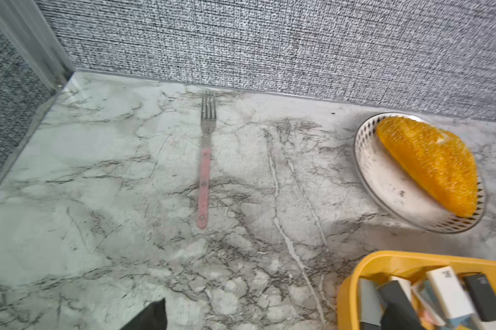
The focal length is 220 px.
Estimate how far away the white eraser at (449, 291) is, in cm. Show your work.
True size ≈ 2.8 cm
Edge pixels: (437, 298), (461, 286)
Size in the image = √((461 - 437)² + (298 - 286)²) = 27 px
Distance = focal length × true size / size in the image = 220 × 2.8 / 27 = 22.8 cm
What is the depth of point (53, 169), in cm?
28.2
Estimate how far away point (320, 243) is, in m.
0.29
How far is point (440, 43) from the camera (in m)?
0.38
